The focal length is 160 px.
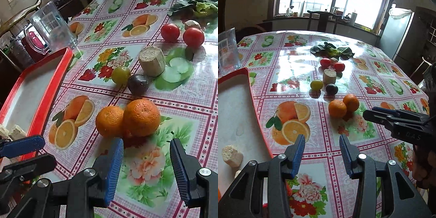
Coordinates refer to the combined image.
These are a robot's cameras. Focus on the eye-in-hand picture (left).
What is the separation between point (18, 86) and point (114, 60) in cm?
31.9

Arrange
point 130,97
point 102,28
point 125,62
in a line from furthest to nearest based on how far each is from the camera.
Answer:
point 102,28 → point 125,62 → point 130,97

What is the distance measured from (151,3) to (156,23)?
0.328ft

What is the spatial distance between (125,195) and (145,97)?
0.11 metres

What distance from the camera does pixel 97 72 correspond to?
0.27 m

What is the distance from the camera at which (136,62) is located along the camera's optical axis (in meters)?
0.24

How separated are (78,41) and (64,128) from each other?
0.30 metres

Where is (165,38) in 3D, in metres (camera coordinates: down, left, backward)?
(-0.114, -0.087, -0.226)

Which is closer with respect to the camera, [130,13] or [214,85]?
[214,85]

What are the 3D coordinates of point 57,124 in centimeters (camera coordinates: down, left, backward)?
(2.5, 8.3, -24.5)

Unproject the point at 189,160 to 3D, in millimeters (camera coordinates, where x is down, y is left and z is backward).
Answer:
(33, -47, -85)

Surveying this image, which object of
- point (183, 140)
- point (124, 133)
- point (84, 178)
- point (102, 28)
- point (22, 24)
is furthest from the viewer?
point (22, 24)

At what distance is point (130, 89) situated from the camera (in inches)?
7.72

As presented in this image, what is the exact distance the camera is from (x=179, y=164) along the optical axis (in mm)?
84

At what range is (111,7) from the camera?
418 mm

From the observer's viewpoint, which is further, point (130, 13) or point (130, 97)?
point (130, 13)

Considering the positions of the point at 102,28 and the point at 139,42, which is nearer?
the point at 139,42

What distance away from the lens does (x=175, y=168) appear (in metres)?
0.09

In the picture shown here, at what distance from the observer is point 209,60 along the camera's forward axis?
0.17 meters

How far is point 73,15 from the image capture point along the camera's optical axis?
4.620ft

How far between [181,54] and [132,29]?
0.16 metres

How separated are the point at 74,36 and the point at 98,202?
43.4 centimetres

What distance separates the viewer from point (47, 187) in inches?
2.84
